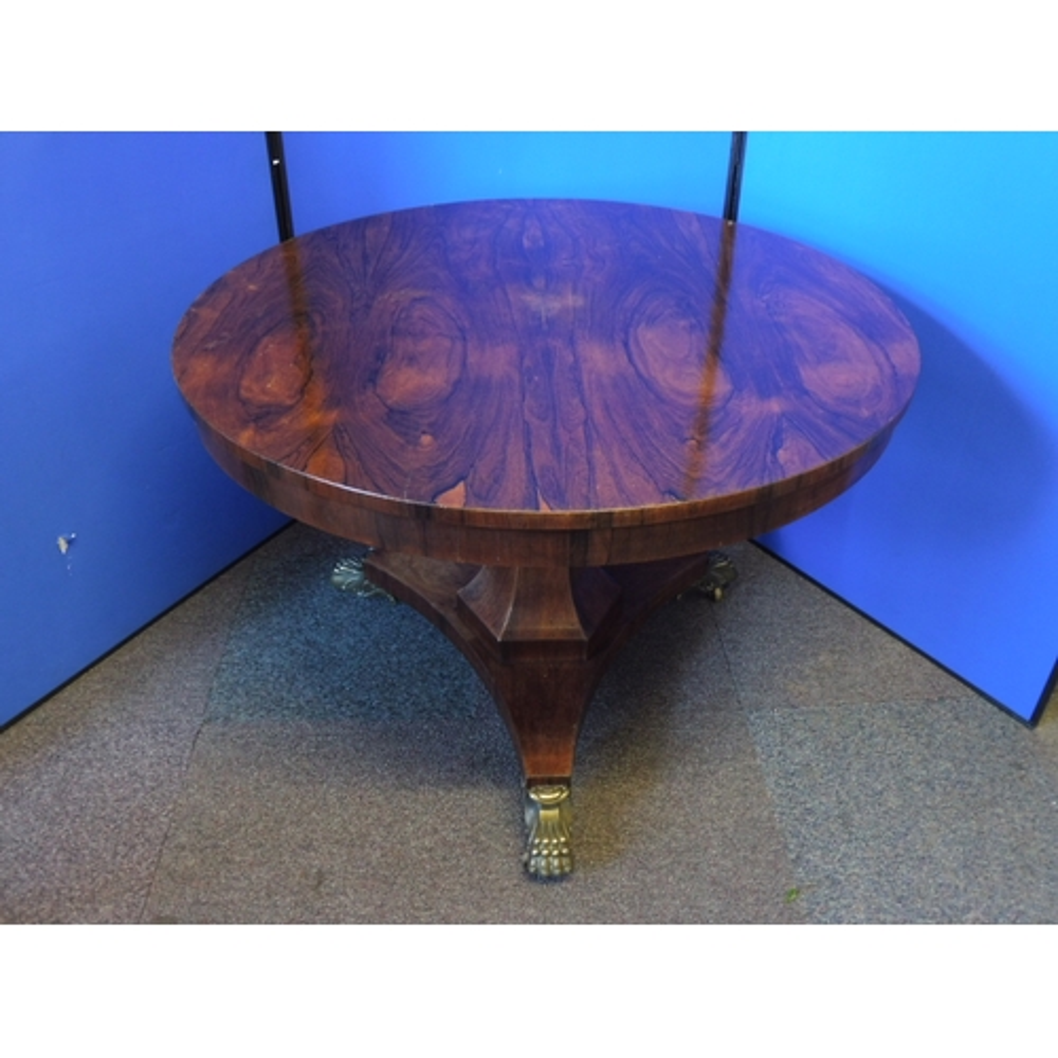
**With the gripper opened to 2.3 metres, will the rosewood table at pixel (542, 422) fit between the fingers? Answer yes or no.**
Yes.

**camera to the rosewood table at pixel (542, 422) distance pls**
2.1 metres.

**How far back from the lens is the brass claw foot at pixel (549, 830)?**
2.4 metres.

